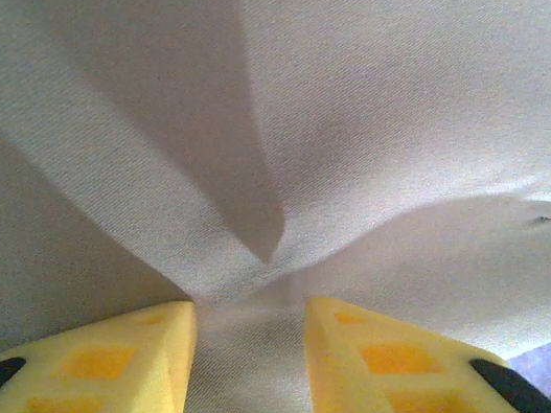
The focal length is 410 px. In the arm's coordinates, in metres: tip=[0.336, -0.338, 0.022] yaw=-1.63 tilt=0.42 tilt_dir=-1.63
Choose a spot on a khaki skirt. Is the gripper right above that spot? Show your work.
Khaki skirt: pixel (370, 70)
Spot straight below the gripper: (241, 312)
Gap right in the image: about 0.027 m
Gap up in the image: about 0.054 m
Image right, in the arm's axes = (cos(yaw), sin(yaw)) = (cos(-1.63), sin(-1.63)) = (-0.059, -0.998)
Image up, in the arm's axes = (-sin(yaw), cos(yaw)) = (0.998, -0.059)
Move = gap right * image right + gap up * image up = 0.027 * (-0.059, -0.998) + 0.054 * (0.998, -0.059) = (0.052, -0.030) m
New position = tip + move = (0.336, -0.338) + (0.052, -0.030) = (0.388, -0.368) m
Length of the move = sqrt(0.052^2 + (-0.030)^2) = 0.060 m
Lined up (within 0.02 m)? 0.060 >= 0.02, so no
